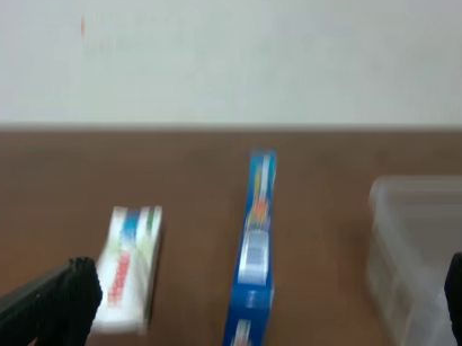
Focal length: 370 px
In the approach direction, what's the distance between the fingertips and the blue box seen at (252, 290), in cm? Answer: 8.8 cm.
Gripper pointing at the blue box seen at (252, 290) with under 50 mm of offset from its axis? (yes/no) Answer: No.
